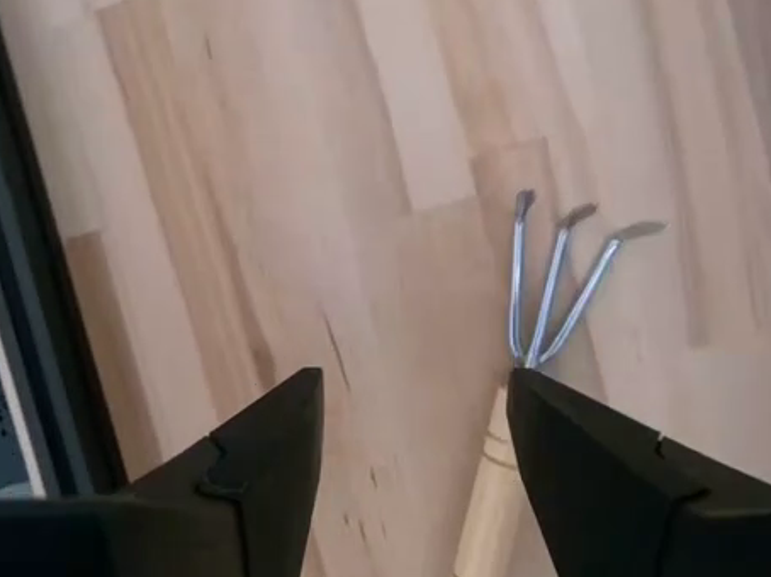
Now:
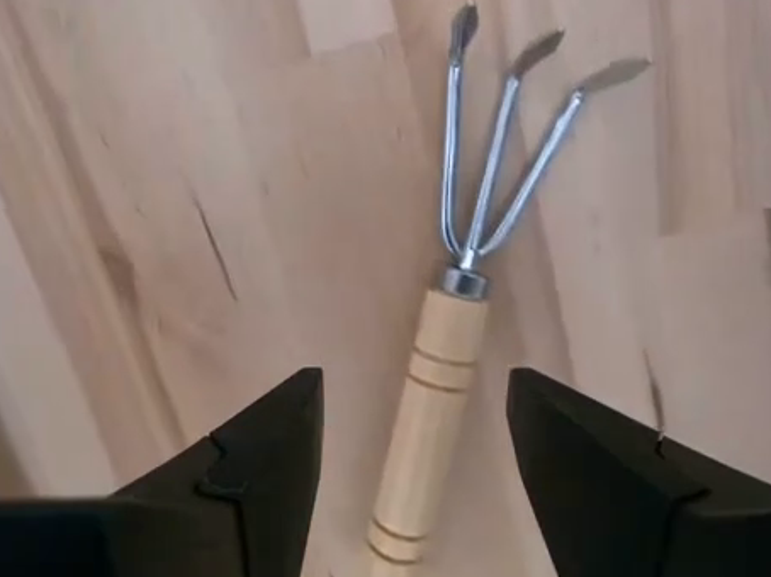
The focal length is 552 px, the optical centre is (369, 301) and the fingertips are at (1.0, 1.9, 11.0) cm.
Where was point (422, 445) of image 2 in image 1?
[493, 513]
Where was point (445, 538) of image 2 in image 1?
out of view
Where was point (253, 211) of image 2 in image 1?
[366, 322]
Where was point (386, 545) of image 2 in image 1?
out of view
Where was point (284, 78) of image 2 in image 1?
[392, 228]
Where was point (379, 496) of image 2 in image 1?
[458, 556]
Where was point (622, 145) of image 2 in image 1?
[654, 278]
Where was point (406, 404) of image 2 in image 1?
[481, 480]
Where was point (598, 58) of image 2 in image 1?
[630, 217]
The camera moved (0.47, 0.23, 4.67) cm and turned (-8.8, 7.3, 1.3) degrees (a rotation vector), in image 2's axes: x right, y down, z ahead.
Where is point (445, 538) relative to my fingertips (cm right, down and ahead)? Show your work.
In image 1: out of view, so can't triangulate
Depth by eye ≈ 16.8 cm
Right of the camera = (x - centre x) × depth / focal length = (445 - 369) × 16.8 / 552 = 2.3 cm
Down from the camera = (y - centre y) × depth / focal length = (538 - 301) × 16.8 / 552 = 7.2 cm
From the fingertips = (right, down, depth) - fingertips = (2.3, 7.2, 16.8) - (1.0, 1.9, 11.0) = (1.3, 5.3, 5.8) cm
Between the fingers? no
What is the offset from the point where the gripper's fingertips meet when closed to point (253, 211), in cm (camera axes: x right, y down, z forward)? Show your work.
In image 1: (366, 322)
Lens distortion: small
With the camera's turn undone = (366, 322) rotated by (8.8, -7.3, -1.3) degrees = (294, 237)
Disparity in x = 294 - 253 = 41 px
Pixels from centre = 294 - 369 = -75 px
Depth = (focal length × move right - pixels from centre × move ahead) / disparity = (552 × 0.47 - (-75) × 4.67) / 41 = (259.44 - (-350.25)) / 41 = 609.69 / 41 = 14.9 cm
Right of the camera = (x - centre x) × depth / focal length = (253 - 369) × 14.9 / 552 = -3.1 cm
Down from the camera = (y - centre y) × depth / focal length = (211 - 301) × 14.9 / 552 = -2.4 cm
From the fingertips = (right, down, depth) - fingertips = (-3.1, -2.4, 14.9) - (1.0, 1.9, 11.0) = (-4.1, -4.3, 3.9) cm
Between the fingers? no
